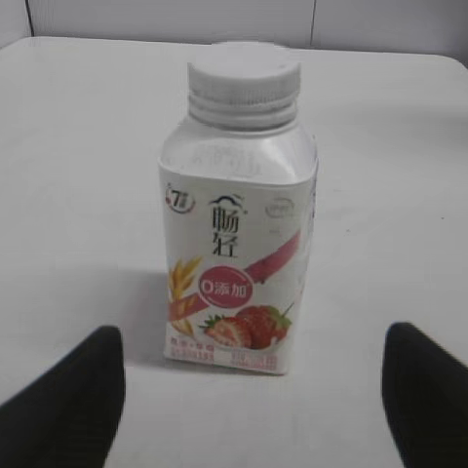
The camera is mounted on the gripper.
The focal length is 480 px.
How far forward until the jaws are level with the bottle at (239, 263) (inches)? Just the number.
2.1
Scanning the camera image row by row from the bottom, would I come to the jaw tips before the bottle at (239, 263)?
yes
